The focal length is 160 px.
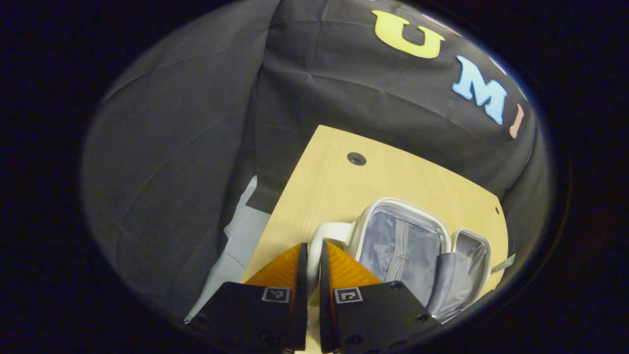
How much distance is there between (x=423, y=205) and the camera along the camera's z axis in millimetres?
379

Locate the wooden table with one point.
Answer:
(343, 186)

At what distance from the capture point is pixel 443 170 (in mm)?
531

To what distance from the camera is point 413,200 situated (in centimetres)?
38.9

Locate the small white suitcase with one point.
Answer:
(408,246)
